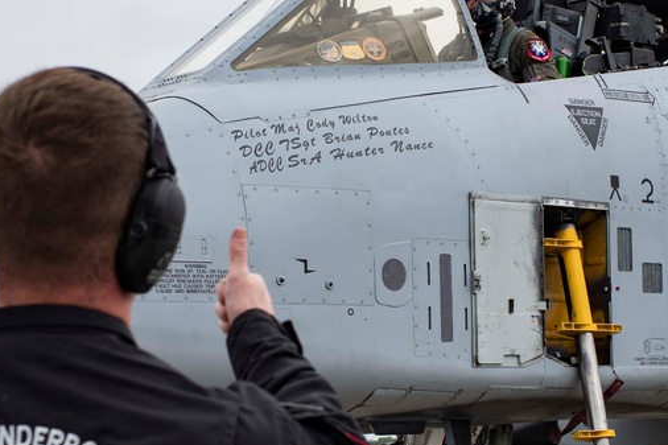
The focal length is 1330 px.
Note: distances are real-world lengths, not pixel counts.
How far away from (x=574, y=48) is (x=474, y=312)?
2349 millimetres

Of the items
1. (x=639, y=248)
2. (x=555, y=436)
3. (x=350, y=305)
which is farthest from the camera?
(x=555, y=436)

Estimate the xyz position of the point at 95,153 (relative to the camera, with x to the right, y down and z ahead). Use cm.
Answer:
(-34, -10, 190)

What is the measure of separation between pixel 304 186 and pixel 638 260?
2145 mm

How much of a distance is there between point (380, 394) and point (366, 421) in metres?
0.91

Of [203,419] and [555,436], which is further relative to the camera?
[555,436]

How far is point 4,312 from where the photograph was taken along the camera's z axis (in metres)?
1.90

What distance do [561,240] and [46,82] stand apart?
5.20 metres

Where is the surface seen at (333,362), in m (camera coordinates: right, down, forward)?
(0.00, 0.63, 6.01)

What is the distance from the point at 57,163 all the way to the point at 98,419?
36 cm

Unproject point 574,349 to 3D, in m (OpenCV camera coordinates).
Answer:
(1.26, 0.66, 6.92)

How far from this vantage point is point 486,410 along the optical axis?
23.4 ft

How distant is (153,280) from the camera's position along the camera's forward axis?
6.68ft

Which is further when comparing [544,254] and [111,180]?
[544,254]

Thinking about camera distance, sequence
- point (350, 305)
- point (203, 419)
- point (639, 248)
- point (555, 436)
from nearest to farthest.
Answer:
1. point (203, 419)
2. point (350, 305)
3. point (639, 248)
4. point (555, 436)

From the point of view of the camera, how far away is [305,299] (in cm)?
593

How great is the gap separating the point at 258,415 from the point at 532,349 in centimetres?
496

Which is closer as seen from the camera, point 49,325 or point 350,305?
point 49,325

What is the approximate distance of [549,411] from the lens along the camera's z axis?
751cm

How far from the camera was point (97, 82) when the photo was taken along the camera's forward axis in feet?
6.43

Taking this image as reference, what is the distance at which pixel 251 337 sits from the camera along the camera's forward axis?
85.6 inches

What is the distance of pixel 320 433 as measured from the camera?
1.98 m

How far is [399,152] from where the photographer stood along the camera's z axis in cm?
640
